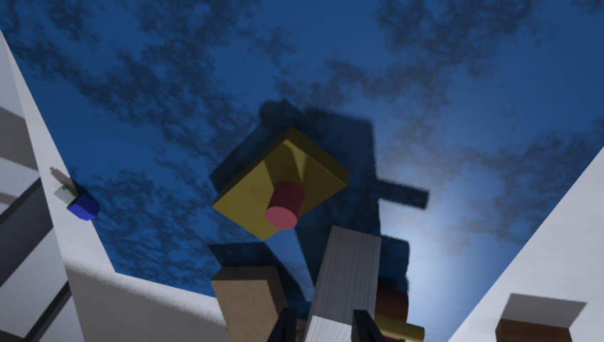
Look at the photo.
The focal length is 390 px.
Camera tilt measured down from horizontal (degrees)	46°
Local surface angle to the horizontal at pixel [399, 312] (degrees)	66°
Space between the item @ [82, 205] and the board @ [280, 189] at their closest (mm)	119 millimetres
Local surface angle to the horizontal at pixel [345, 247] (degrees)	90°
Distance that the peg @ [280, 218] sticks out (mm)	22 millimetres
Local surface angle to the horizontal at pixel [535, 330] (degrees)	90°
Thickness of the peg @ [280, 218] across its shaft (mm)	20 millimetres
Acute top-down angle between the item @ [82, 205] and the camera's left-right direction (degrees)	54°
